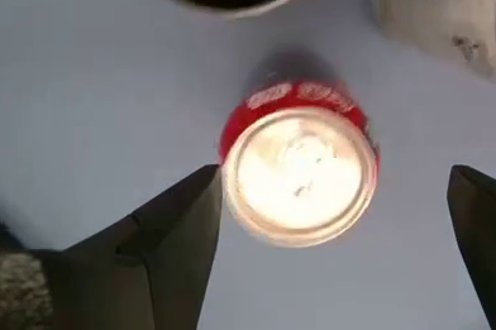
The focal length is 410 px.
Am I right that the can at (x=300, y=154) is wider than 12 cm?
No

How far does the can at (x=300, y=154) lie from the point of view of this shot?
Approx. 140 mm

